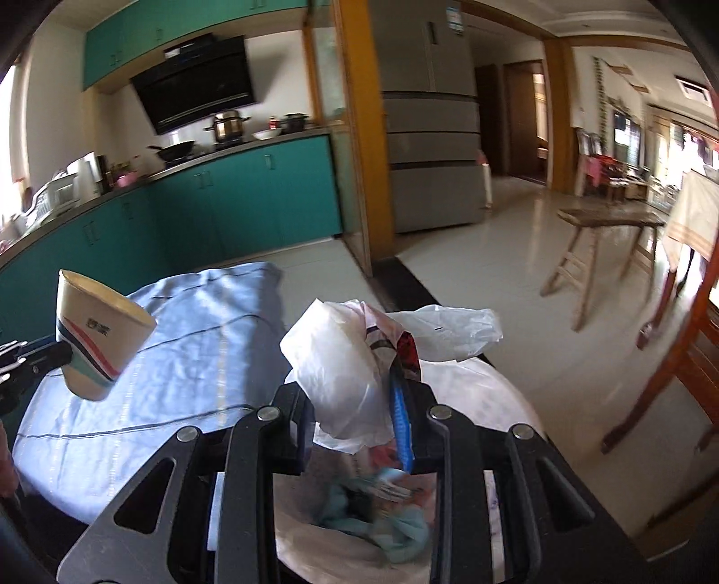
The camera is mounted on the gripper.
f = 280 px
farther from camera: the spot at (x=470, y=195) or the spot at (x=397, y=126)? the spot at (x=470, y=195)
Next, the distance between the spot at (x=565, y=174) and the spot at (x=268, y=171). about 3.77 meters
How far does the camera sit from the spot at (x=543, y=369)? about 0.78 meters
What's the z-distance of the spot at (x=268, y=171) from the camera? about 1.60 meters
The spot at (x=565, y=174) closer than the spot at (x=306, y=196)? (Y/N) N
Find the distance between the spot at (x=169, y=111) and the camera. about 1.42 meters
